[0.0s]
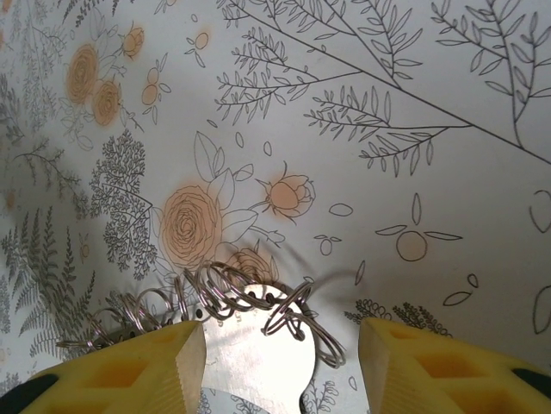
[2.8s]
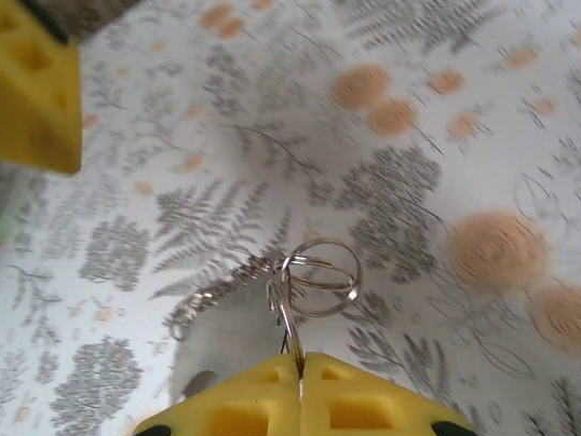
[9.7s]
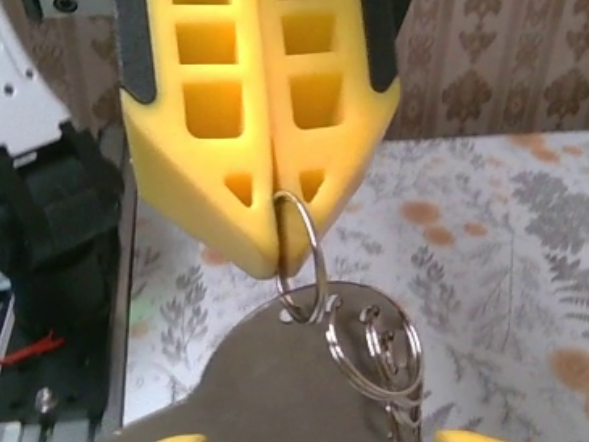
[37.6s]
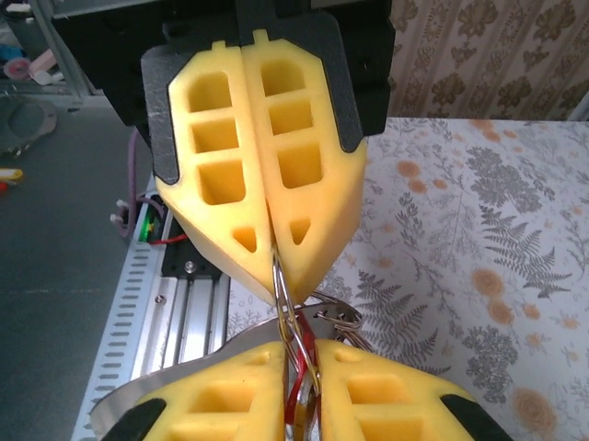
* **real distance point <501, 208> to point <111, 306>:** 54.5 cm
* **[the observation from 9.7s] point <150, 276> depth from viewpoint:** 53.0 cm
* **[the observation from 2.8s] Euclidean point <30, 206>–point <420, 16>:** 35.8 cm
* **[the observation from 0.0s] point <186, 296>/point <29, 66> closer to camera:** point <186, 296>
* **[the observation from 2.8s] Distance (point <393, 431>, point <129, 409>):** 20.4 cm
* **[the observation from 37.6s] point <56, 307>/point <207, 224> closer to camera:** point <207, 224>
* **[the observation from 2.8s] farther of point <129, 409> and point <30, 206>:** point <30, 206>
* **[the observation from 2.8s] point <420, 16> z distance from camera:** 29.7 cm
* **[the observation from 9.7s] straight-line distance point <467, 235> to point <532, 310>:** 10.8 cm
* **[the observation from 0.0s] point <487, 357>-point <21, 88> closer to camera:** point <487, 357>
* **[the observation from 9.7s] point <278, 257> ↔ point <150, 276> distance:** 43.6 cm
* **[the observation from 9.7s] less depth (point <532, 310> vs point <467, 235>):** point <532, 310>
